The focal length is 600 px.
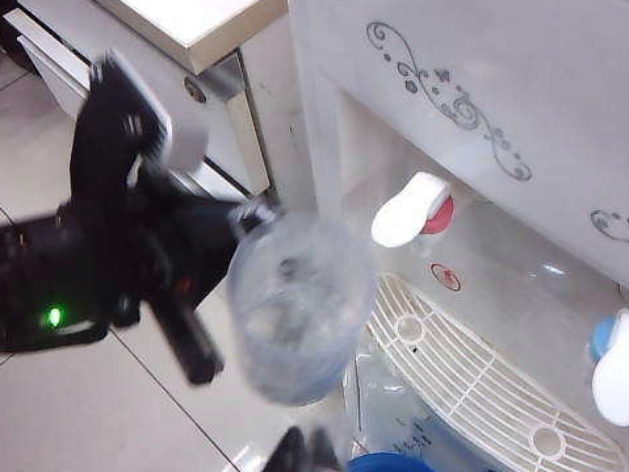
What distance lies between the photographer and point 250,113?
473 mm

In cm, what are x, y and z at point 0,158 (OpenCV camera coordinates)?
(-74.7, -18.7, 148.2)

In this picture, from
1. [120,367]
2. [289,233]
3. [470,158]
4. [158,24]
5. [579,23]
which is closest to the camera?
[579,23]

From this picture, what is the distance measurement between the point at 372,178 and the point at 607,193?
0.170 m

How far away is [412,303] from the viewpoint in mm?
465

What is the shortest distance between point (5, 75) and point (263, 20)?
1.463 meters

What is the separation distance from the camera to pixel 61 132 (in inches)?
59.19

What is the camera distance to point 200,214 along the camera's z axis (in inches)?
12.83

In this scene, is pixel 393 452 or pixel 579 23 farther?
pixel 393 452

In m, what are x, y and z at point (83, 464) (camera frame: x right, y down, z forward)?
(-0.378, 0.375, 1.039)

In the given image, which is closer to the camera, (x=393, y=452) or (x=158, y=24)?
(x=158, y=24)

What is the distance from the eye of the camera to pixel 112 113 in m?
0.270

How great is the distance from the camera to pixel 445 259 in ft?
1.298

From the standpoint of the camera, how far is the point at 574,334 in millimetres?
340

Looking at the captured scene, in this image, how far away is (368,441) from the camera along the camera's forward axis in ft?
2.938

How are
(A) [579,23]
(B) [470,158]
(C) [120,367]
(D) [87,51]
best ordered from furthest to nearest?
(C) [120,367] → (D) [87,51] → (B) [470,158] → (A) [579,23]

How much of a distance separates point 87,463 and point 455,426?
815 millimetres

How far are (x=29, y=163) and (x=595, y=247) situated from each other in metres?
1.481

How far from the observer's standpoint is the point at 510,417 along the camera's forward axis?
41.7 cm

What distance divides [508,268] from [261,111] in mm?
236

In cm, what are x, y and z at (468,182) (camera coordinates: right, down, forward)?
(6.5, -2.3, 24.6)

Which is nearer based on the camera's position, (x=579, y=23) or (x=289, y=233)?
(x=579, y=23)

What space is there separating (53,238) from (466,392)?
291 millimetres
